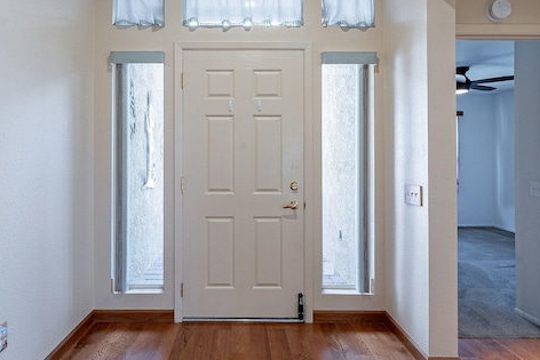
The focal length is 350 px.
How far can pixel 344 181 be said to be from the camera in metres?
2.95

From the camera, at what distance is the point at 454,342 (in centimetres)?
225

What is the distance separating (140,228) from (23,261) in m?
1.03

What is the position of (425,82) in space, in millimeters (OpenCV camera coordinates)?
(925, -589, 2168)

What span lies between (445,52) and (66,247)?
8.82ft

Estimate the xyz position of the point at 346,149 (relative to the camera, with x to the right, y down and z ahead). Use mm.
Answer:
(612, -259, 2933)

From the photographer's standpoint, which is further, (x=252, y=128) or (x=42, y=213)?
(x=252, y=128)

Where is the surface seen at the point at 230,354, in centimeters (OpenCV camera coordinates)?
(-26, 113, 237)

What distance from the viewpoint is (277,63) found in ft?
9.08

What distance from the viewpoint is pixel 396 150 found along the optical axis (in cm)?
264

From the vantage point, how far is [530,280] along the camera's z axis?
121 inches

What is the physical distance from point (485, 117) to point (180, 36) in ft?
21.8

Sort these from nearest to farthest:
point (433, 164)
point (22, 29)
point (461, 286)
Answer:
point (22, 29) < point (433, 164) < point (461, 286)

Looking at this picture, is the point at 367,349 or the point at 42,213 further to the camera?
the point at 367,349

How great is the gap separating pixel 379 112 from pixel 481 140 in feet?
17.9

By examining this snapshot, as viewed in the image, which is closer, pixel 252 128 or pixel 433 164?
pixel 433 164

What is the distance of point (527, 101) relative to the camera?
9.92 feet

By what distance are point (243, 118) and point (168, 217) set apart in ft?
3.22

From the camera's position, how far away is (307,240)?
9.35 feet

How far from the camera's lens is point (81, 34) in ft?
8.07

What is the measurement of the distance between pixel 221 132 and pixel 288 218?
87 centimetres

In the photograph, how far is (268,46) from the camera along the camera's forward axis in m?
2.74

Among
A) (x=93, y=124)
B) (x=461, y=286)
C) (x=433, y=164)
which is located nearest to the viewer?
(x=433, y=164)
